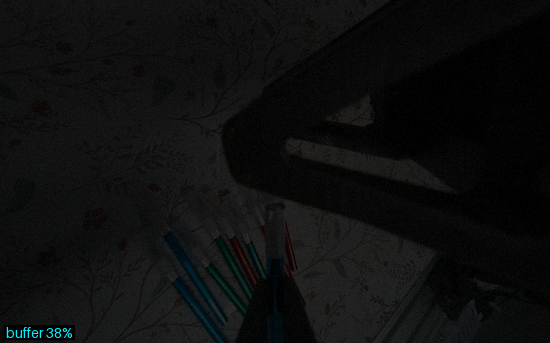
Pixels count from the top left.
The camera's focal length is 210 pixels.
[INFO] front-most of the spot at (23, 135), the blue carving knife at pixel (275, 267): The blue carving knife at pixel (275, 267)
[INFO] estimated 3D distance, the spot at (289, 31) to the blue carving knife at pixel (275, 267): 28.3 cm
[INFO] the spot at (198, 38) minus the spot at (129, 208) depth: 4.5 cm
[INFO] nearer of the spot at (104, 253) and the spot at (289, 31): The spot at (104, 253)
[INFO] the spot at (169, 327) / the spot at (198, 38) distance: 26.4 cm
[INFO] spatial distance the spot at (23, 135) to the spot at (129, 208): 9.1 cm
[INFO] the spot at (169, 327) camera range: 18.1 cm
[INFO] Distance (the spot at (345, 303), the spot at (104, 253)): 25.0 cm
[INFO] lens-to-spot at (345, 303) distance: 25.3 cm
